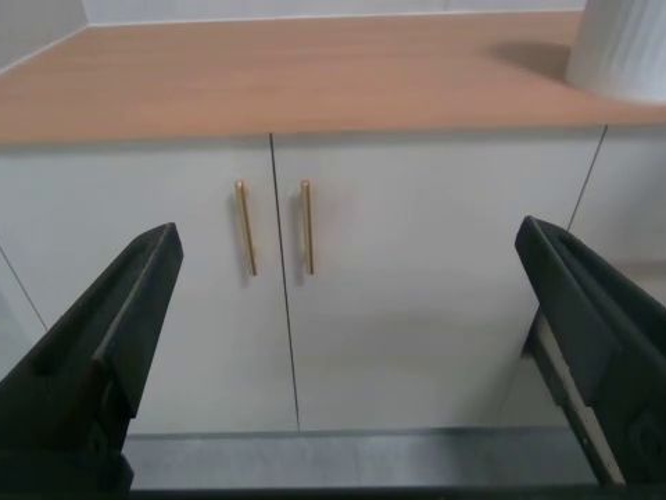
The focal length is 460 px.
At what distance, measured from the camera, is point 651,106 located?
540 millimetres

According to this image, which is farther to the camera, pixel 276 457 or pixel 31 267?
pixel 276 457

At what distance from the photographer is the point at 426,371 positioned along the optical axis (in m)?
0.84

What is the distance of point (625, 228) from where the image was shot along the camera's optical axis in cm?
65.6

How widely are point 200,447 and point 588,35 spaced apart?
1.04 meters

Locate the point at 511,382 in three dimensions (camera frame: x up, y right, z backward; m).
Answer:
(-0.254, 0.342, -0.877)

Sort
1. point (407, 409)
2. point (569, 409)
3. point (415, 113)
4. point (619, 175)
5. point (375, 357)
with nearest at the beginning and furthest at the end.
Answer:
point (415, 113) < point (619, 175) < point (569, 409) < point (375, 357) < point (407, 409)

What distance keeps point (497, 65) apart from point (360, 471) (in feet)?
2.75

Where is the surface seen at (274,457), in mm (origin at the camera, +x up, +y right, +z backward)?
(-463, -131, -1004)

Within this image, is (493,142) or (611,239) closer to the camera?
(493,142)

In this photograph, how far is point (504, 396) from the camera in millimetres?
903

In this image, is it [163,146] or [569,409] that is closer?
[163,146]

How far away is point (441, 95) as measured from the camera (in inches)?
22.81

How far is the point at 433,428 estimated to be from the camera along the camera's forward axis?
96.8 cm

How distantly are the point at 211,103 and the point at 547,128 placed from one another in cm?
40.9

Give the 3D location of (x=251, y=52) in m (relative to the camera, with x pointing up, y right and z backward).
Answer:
(0.337, -0.138, -0.774)

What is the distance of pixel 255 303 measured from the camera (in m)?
0.71

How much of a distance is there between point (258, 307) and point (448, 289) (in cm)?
29.9

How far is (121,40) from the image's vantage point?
2.819 feet

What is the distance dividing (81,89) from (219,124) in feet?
0.85

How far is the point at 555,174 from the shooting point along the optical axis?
0.59 meters

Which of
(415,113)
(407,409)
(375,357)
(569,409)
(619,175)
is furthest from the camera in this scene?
(407,409)

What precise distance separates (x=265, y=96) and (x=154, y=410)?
647mm
